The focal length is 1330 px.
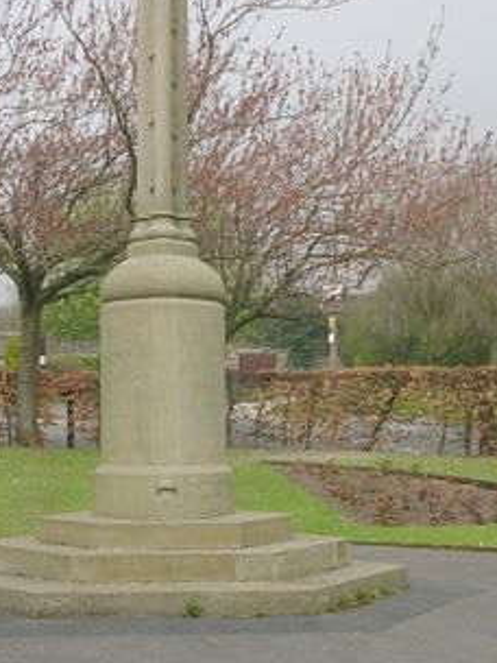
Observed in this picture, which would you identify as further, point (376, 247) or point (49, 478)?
point (376, 247)

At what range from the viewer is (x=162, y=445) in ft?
30.8

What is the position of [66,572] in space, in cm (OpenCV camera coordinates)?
(-118, 156, 863)

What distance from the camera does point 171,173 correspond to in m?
9.93

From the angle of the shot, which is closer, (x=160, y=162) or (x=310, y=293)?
(x=160, y=162)

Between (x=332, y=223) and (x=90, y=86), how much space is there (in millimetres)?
5575

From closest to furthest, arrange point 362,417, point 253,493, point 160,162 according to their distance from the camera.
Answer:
point 160,162, point 253,493, point 362,417

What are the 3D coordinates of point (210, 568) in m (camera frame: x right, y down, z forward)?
(-0.25, 1.53, 8.69)

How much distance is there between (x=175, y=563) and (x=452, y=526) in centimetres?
674

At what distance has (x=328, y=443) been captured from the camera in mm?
25791

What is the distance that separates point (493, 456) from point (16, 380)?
8.98 metres

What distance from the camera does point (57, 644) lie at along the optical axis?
7.27m

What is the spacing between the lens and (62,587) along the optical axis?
8.41 meters

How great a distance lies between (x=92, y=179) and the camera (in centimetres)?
2345

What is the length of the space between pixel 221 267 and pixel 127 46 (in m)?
5.12

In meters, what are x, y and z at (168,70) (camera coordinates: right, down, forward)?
(-0.59, -1.94, 9.88)

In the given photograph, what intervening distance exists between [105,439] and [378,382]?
1568cm

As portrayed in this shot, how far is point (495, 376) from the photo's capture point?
2373 centimetres

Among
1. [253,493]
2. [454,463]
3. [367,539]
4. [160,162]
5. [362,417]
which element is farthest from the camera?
[362,417]

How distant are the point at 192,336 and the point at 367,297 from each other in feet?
127

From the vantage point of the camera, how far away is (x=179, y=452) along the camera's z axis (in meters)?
9.38

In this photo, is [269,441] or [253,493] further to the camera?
[269,441]

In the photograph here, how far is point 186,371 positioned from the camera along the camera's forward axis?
30.9ft
